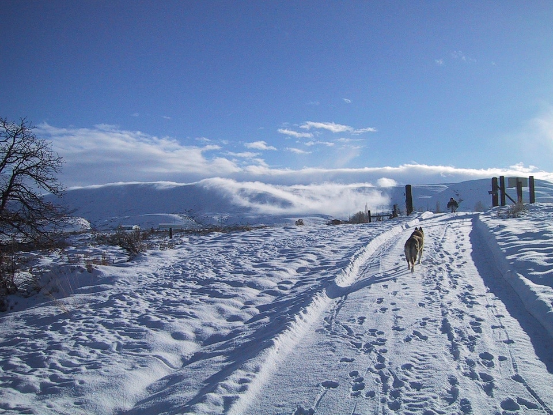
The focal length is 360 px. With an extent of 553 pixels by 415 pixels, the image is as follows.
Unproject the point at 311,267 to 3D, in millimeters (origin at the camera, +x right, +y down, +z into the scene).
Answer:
(1039, 1748, 10570)

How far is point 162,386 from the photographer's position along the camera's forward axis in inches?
180

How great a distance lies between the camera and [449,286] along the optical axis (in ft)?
24.1

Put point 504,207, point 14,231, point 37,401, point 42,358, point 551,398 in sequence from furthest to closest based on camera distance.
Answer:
point 504,207, point 14,231, point 42,358, point 37,401, point 551,398

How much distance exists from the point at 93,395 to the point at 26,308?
224 inches

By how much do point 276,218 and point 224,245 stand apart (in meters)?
55.8

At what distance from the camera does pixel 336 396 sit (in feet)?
12.4

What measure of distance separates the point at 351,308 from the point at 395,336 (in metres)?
1.46

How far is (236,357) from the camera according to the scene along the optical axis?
5.06 metres

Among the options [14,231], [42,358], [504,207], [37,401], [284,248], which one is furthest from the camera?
[504,207]

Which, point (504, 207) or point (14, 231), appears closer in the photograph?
point (14, 231)

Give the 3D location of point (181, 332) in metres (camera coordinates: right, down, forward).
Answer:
(-1.64, 2.15, 6.23)

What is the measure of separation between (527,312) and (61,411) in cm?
651

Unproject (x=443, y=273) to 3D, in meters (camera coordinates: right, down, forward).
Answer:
(3.90, 1.54, 8.43)

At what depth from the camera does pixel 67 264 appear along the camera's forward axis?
11.4m

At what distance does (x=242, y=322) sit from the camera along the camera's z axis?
667 centimetres

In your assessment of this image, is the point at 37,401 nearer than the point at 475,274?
Yes

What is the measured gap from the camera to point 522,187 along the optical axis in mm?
28562

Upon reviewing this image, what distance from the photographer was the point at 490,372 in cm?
397

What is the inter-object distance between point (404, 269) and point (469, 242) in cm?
480

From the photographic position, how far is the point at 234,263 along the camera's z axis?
1124cm

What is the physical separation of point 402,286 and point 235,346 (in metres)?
3.91

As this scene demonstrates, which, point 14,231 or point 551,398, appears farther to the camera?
point 14,231
